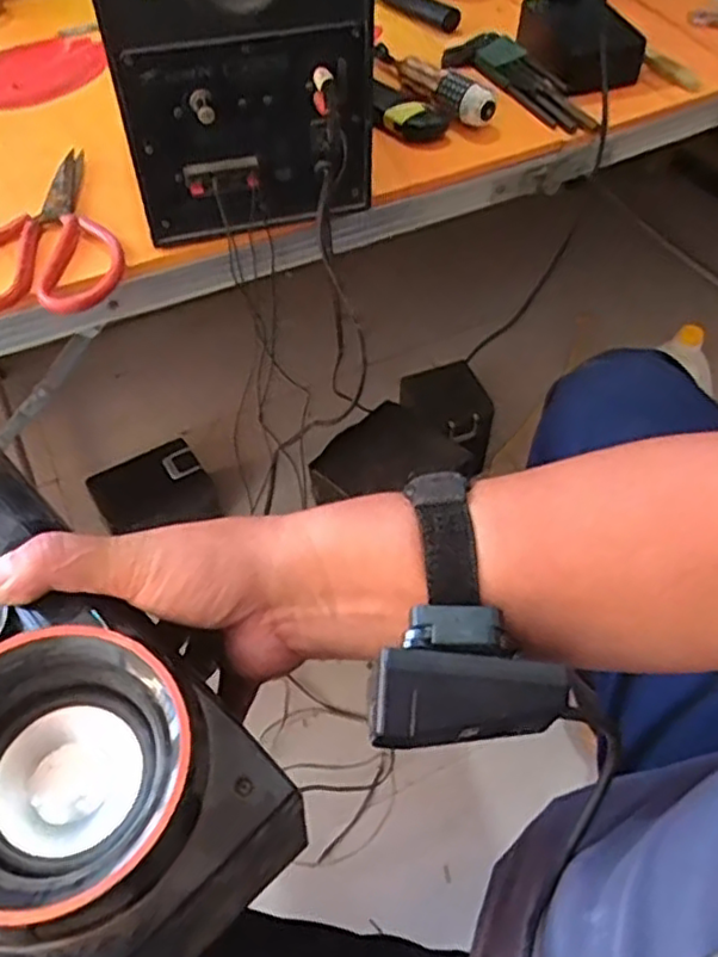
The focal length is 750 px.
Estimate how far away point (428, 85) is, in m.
0.657
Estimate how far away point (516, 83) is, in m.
0.669
